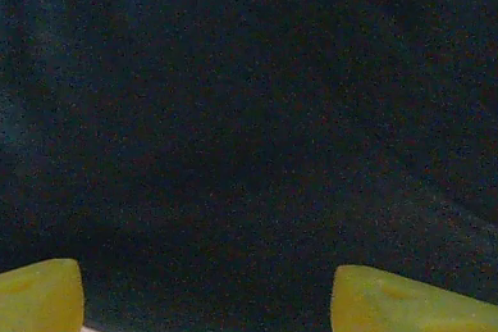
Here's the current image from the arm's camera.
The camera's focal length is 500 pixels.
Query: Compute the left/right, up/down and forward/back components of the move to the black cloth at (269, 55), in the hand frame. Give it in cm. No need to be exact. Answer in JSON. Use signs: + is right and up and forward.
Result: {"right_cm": 2, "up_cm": 1, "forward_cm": 9}
